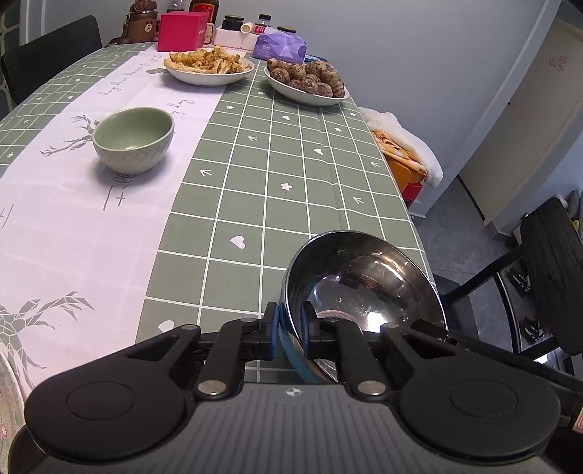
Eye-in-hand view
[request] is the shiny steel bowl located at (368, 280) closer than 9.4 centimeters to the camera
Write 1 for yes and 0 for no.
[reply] 0
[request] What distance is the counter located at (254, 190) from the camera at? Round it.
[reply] 30 centimeters
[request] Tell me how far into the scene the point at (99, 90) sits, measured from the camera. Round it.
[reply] 36 centimeters
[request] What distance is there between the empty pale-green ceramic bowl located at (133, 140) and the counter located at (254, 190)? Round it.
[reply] 17 centimeters
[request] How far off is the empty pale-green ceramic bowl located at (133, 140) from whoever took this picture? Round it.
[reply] 27 centimeters
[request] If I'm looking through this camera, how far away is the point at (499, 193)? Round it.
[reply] 178 centimeters
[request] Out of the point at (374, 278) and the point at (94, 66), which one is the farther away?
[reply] the point at (94, 66)
